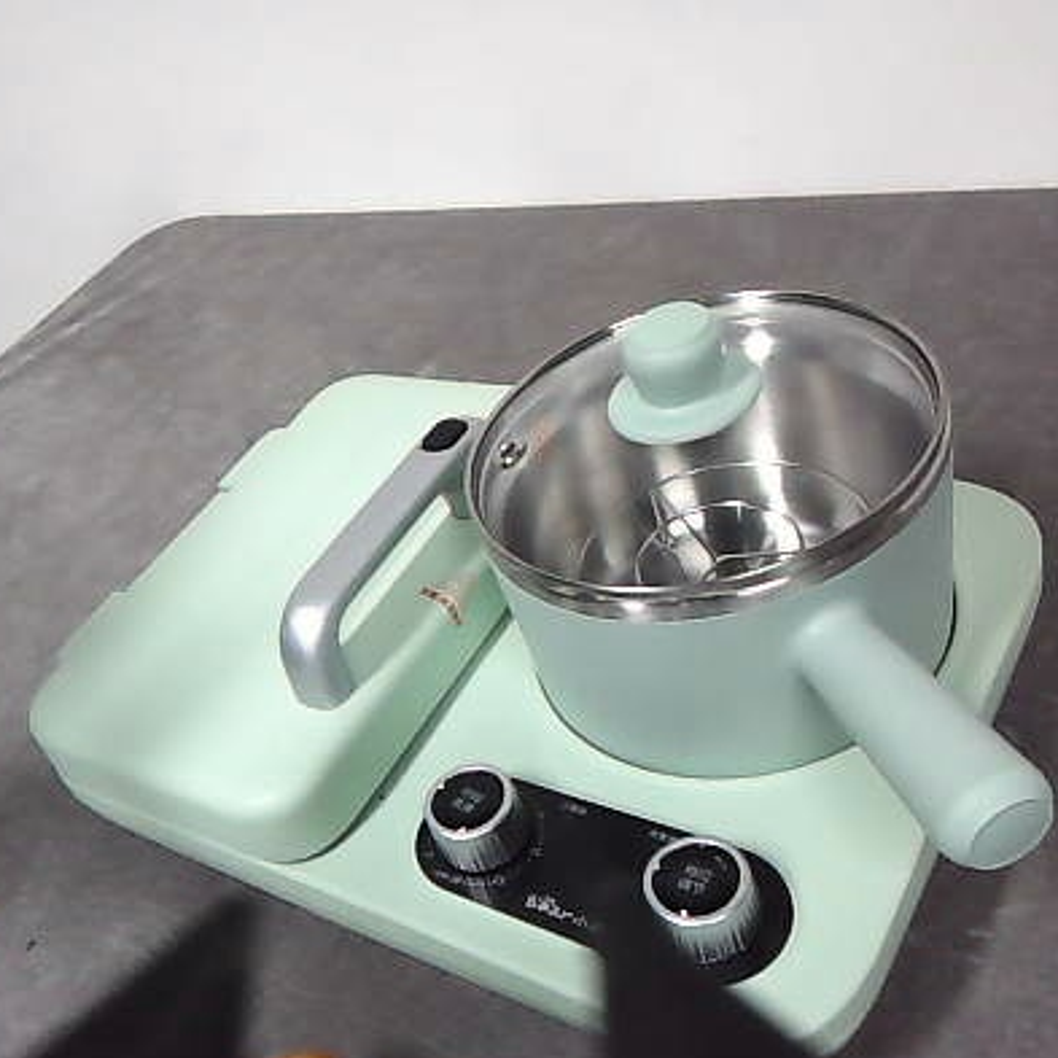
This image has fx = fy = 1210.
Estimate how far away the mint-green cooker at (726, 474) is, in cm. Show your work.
Physical size ~ 17.3 cm
Endpoints: (655, 769), (771, 293)
Size in pixels = sqrt((771 - 655)**2 + (769 - 293)**2) = 490 px
Distance = focal length * physical size / size in pixels = 1210 * 17.3 / 490 = 42.7 cm
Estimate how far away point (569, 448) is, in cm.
44.1
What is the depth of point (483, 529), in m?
0.403
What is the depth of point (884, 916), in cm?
36.3
